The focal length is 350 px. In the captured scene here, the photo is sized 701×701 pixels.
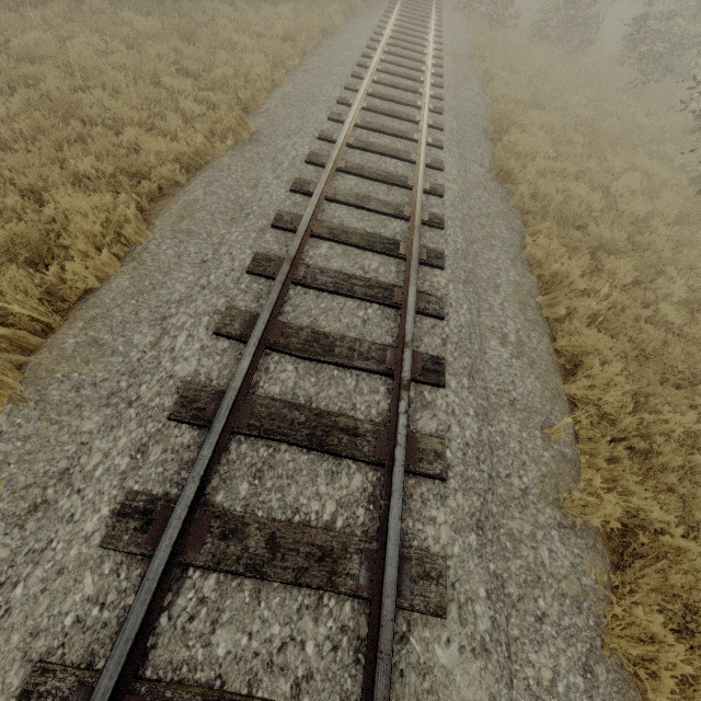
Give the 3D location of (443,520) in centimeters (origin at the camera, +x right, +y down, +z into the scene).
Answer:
(78, 143, 295)

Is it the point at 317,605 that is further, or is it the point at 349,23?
the point at 349,23

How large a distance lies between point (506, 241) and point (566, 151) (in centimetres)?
603

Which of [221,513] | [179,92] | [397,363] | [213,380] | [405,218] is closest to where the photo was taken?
[221,513]

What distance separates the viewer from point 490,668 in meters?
2.46

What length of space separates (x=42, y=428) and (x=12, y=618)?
1382mm

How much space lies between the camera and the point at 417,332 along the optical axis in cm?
417

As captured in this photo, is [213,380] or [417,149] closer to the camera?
[213,380]

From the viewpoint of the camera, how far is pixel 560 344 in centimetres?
489

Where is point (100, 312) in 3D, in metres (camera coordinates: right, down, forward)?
(-2.70, -0.41, 3.78)

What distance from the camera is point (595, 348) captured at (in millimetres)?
4906

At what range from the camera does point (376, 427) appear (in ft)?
10.8

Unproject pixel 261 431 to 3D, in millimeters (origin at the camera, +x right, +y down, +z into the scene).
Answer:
(-785, 708, 3084)

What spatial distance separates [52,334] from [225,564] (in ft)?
10.6

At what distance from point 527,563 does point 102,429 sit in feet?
12.6

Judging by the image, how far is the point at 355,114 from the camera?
7.50 metres

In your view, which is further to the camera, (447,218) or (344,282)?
(447,218)

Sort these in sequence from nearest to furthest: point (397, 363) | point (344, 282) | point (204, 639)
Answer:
point (204, 639) < point (397, 363) < point (344, 282)

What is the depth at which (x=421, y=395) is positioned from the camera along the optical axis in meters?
3.66

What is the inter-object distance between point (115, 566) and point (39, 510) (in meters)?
0.82

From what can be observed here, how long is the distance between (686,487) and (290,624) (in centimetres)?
434

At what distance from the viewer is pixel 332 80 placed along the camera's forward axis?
8906 millimetres

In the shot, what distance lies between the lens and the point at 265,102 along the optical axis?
26.5 feet
